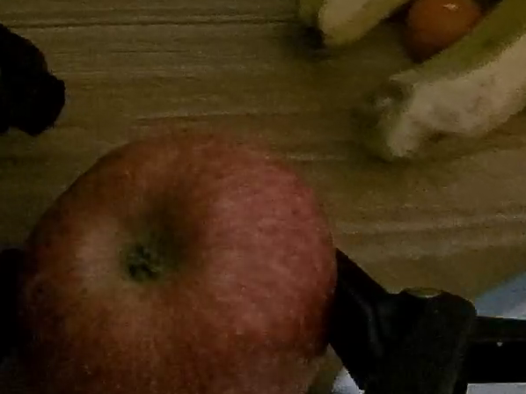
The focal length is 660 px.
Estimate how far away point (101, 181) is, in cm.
11.5
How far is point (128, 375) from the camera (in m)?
0.097
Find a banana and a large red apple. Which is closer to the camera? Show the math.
Banana: pixel (495, 72), depth: about 20.2 cm
Large red apple: pixel (177, 287), depth: about 10.1 cm
Depths: 10.1 < 20.2
Closer to the camera: large red apple
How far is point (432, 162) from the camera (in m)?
0.219
